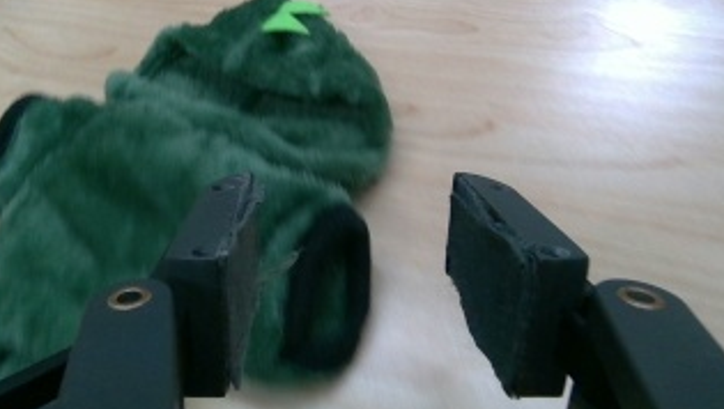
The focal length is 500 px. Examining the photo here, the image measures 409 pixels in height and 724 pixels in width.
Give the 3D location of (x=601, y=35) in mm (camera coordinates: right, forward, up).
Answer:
(106, 230, 76)

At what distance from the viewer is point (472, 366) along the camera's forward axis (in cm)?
15.7

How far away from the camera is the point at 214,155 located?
0.606 feet

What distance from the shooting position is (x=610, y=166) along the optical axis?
0.191 metres

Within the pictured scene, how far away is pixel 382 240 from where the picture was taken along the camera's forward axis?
18.4 cm

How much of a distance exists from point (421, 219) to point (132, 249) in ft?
0.351

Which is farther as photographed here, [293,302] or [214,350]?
[293,302]

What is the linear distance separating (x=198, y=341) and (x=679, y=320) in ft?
0.213

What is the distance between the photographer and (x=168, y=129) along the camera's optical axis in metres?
0.188

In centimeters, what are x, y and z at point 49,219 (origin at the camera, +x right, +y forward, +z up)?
(-12.1, 18.2, -0.6)

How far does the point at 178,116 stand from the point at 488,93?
0.131 meters

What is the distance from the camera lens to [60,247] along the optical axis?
17.8 centimetres

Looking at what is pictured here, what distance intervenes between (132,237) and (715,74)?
9.31 inches

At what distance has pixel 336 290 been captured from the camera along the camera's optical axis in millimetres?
167

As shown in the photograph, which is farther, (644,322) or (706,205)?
(706,205)

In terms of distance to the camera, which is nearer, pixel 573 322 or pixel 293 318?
pixel 573 322

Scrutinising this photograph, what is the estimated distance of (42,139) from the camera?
200mm
